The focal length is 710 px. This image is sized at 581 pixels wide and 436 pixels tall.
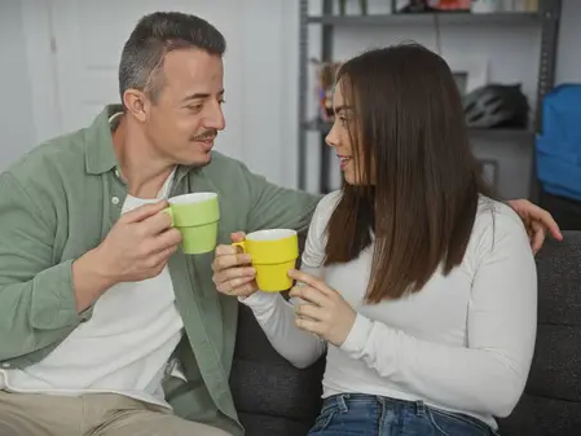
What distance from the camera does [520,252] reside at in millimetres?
1235

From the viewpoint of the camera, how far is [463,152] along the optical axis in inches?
51.5

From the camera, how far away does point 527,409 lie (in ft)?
5.09

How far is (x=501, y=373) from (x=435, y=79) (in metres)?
0.52

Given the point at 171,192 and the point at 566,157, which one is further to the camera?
the point at 566,157

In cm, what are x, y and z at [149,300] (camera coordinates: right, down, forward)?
(-29, 17, 146)

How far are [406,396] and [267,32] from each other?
2899 millimetres

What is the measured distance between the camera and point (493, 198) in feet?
4.42

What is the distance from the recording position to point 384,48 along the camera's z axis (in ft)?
4.24

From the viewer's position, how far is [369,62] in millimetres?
1268

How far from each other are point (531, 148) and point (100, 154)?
8.36 feet

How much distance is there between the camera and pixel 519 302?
1216mm

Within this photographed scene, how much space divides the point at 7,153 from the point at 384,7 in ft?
7.84

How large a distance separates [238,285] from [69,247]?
39 centimetres

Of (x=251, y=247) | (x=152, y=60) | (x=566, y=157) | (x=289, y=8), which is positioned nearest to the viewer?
(x=251, y=247)

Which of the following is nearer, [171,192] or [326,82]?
[171,192]

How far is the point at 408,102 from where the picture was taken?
4.11 ft

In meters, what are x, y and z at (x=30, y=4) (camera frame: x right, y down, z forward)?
(-1.50, -1.23, 4.05)

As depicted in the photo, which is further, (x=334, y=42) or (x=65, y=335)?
(x=334, y=42)

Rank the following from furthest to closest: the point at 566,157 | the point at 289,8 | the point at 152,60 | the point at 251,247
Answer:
1. the point at 289,8
2. the point at 566,157
3. the point at 152,60
4. the point at 251,247

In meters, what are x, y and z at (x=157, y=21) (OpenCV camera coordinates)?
(-0.28, -0.41, 1.48)

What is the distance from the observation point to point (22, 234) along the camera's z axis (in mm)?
1371

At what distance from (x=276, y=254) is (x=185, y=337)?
47 centimetres
